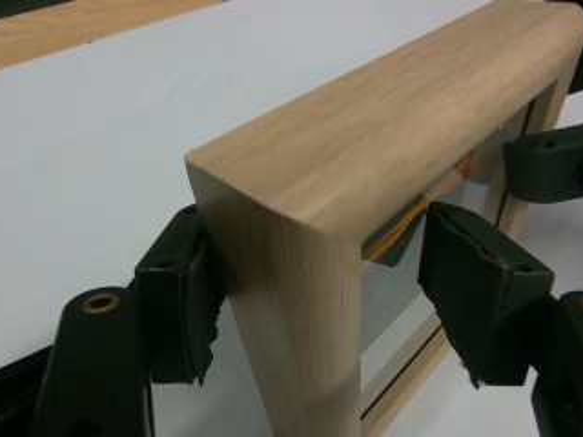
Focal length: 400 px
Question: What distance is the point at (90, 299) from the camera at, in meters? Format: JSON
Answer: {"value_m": 0.069}

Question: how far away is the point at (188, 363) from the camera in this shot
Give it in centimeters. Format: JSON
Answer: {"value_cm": 7.4}

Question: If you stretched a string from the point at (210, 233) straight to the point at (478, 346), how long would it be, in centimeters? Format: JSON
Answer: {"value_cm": 5.7}

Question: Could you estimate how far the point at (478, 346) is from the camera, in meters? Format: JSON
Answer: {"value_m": 0.076}

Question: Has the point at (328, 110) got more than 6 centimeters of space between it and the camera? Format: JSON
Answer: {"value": true}

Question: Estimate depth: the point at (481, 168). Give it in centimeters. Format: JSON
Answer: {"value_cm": 10.6}

